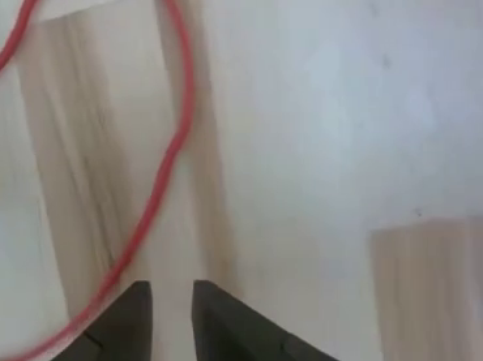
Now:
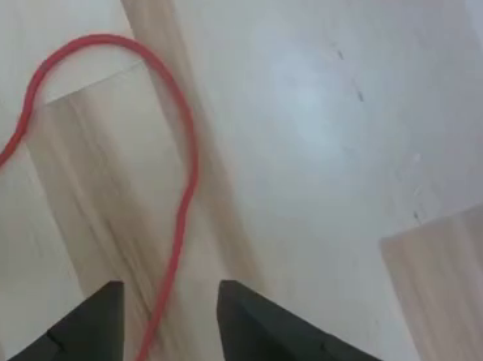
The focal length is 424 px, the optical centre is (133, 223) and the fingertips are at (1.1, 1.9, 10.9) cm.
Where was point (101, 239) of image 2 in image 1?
[76, 177]
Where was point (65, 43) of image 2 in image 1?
out of view
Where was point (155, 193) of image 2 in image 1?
[140, 138]
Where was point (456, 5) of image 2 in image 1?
out of view
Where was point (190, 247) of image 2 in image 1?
[167, 203]
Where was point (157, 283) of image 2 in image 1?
[126, 234]
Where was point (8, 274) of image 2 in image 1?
out of view
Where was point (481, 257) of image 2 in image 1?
[478, 268]
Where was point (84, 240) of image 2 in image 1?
[59, 176]
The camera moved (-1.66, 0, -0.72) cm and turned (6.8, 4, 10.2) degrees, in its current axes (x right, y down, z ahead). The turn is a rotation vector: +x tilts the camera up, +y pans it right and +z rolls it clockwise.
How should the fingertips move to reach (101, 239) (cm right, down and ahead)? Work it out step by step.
In image 1: (76, 177)
Lens distortion: small
Corrected for the turn = (76, 177) rotated by (-6.8, -4, -10.2) degrees = (43, 241)
Shift in x = 43 - 101 = -58 px
Pixels from centre = 43 - 133 = -90 px
Depth = (focal length * move right - pixels from centre * move ahead) / shift = (424 * (-1.66) - (-90) * (-0.72)) / (-58) = (-703.84 - 64.8) / (-58) = -768.64 / (-58) = 13.3 cm
Right of the camera = (x - centre x) * depth / focal length = (101 - 133) * 13.3 / 424 = -1.0 cm
Down from the camera = (y - centre y) * depth / focal length = (239 - 223) * 13.3 / 424 = 0.5 cm
From the fingertips = (right, down, depth) - fingertips = (-1.0, 0.5, 13.3) - (1.1, 1.9, 10.9) = (-2.1, -1.4, 2.4) cm
Between the fingers? no
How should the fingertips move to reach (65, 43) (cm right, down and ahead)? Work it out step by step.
In image 1: out of view, so can't triangulate
Estimated depth: about 13.0 cm
Right of the camera = (x - centre x) * depth / focal length = (65 - 133) * 13.0 / 424 = -2.1 cm
Down from the camera = (y - centre y) * depth / focal length = (43 - 223) * 13.0 / 424 = -5.5 cm
From the fingertips = (right, down, depth) - fingertips = (-2.1, -5.5, 13.0) - (1.1, 1.9, 10.9) = (-3.2, -7.4, 2.1) cm
Between the fingers? no
